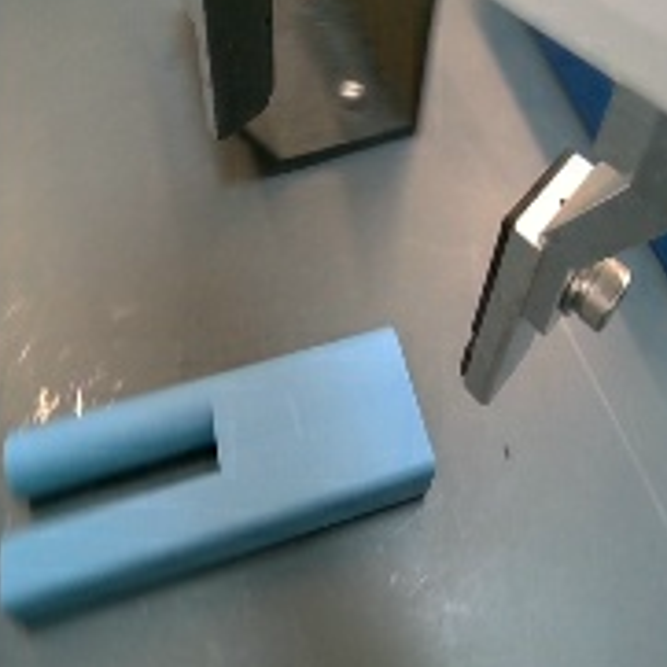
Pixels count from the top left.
What's the camera depth reading for the spot at pixel (160, 351)? (Unit: millimetres) Roughly is fine.
The camera sees the spot at pixel (160, 351) at a depth of 246 mm.

Is the separation between the spot at pixel (68, 296) and the camera under 100 mm? Yes or no?
no

Of the spot at pixel (318, 388) and the spot at pixel (462, 259), which has the smaller depth?
Looking at the spot at pixel (318, 388) and the spot at pixel (462, 259), what sits nearer the lens is the spot at pixel (318, 388).

Which sits closer to the camera, the spot at pixel (631, 57) or the spot at pixel (263, 609), in this frame?
Between the spot at pixel (631, 57) and the spot at pixel (263, 609), the one more in the foreground is the spot at pixel (631, 57).

More than 600 mm between the camera and the spot at pixel (215, 178)? Yes or no?
no

How far do you reckon the spot at pixel (318, 388) is from the spot at pixel (68, 296)? (Unit: millimetres) Roughly is fine.
Taking depth into account, the spot at pixel (318, 388) and the spot at pixel (68, 296) are 124 mm apart.

